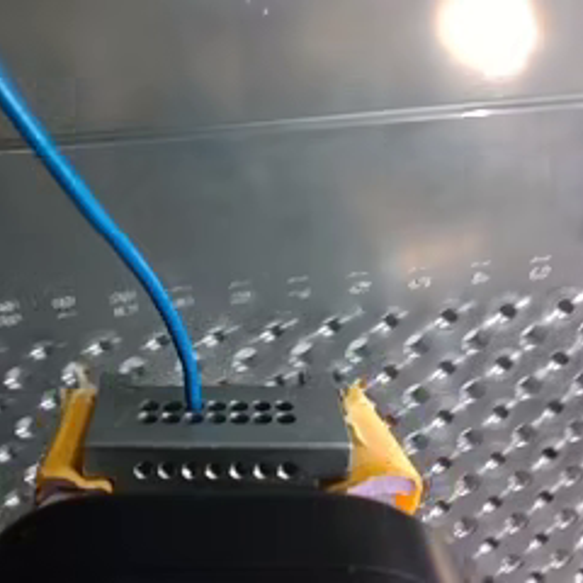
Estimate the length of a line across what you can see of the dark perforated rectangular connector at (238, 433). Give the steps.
Real span ≈ 4.0 cm
Edges: (88, 433), (348, 433)
Span in the image = 348 - 88 = 260 px
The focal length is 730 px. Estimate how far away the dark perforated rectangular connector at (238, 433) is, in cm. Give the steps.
Depth = focal length · real span / span in the image = 730 · 4.0 / 260 = 11.2 cm
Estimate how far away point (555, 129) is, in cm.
22.7
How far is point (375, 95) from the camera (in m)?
0.221
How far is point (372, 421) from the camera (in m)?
0.123
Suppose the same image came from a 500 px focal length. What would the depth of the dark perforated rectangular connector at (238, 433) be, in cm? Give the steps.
Depth = focal length · real span / span in the image = 500 · 4.0 / 260 = 7.7 cm
